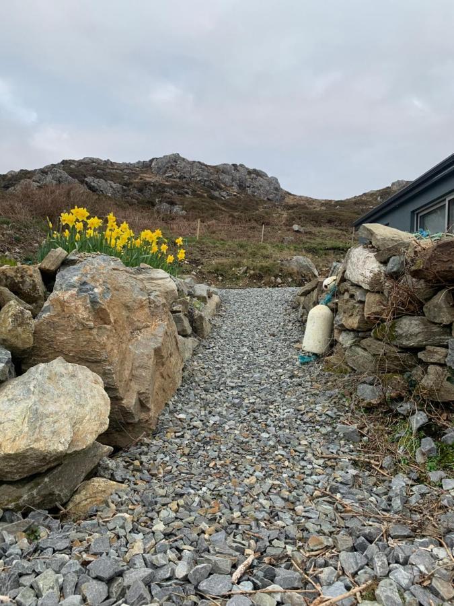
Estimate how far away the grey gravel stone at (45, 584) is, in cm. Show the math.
Edges: (32, 583), (61, 583)
True span ≈ 13.8 cm
Span in the image = 61 − 32 = 29 px
Focal length ≈ 380 px
Distance from the camera = focal length × true span / span in the image = 380 × 13.8 / 29 = 180.8 cm
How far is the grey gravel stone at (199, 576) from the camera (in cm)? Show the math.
Edges: (189, 581), (210, 564)
True span ≈ 14.2 cm
Span in the image = √((210 − 189)² + (581 − 564)²) = 27 px
Distance from the camera = focal length × true span / span in the image = 380 × 14.2 / 27 = 199.9 cm
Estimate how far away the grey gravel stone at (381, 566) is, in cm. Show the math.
Edges: (377, 551), (383, 577)
True span ≈ 14.6 cm
Span in the image = √((383 − 377)² + (577 − 551)²) = 27 px
Distance from the camera = focal length × true span / span in the image = 380 × 14.6 / 27 = 205.5 cm
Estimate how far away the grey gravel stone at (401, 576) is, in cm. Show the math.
Edges: (391, 570), (411, 585)
True span ≈ 13.2 cm
Span in the image = √((411 − 391)² + (585 − 570)²) = 25 px
Distance from the camera = focal length × true span / span in the image = 380 × 13.2 / 25 = 200.6 cm
